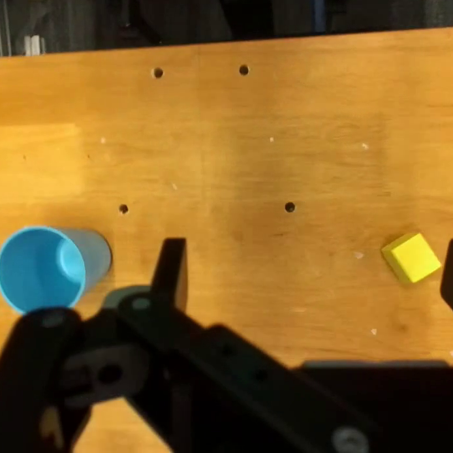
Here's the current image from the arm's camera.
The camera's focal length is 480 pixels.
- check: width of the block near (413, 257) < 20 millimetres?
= No
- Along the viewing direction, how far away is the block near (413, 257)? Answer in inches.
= 16.9
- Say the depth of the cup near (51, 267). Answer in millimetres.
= 489
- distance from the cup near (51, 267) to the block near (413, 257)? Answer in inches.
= 13.9
